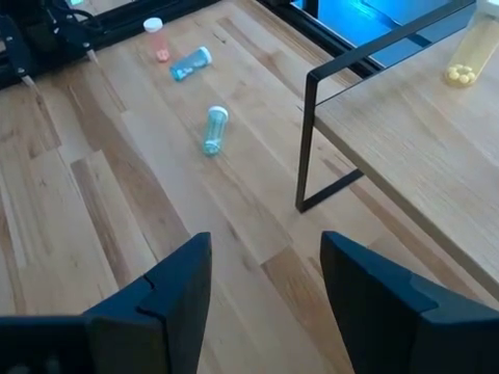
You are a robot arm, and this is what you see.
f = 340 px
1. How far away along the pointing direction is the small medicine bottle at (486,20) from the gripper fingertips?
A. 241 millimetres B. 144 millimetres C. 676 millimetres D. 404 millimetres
B.
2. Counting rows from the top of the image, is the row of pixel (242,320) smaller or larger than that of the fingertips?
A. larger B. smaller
A.
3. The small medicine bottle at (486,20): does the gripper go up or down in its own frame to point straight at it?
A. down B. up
B.
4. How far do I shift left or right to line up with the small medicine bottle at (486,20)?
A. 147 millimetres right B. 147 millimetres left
A.
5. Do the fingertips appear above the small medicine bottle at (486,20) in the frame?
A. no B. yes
A.
